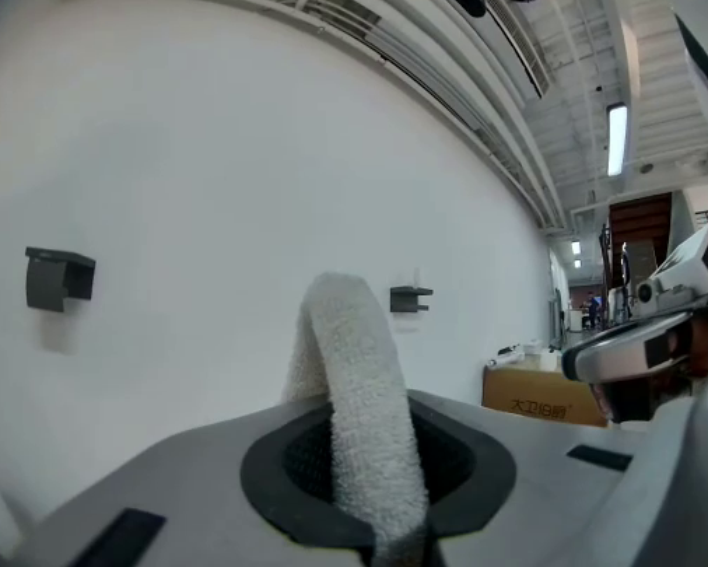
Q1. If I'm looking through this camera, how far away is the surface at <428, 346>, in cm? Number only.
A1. 101.4

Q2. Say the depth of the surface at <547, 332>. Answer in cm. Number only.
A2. 280.6

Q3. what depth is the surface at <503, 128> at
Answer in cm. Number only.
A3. 137.4

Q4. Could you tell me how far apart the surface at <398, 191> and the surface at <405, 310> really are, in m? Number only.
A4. 0.607

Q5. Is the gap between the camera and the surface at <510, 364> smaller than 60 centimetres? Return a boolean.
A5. false

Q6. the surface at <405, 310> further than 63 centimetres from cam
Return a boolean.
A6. true

